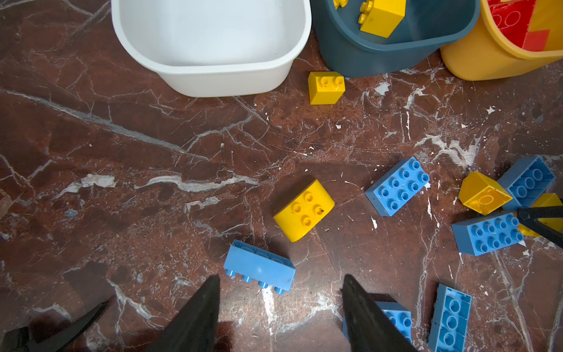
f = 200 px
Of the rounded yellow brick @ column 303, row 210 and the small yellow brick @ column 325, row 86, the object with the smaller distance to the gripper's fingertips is the rounded yellow brick.
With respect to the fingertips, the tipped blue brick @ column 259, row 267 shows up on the left side of the frame.
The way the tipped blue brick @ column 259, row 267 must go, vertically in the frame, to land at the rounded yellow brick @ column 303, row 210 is up.
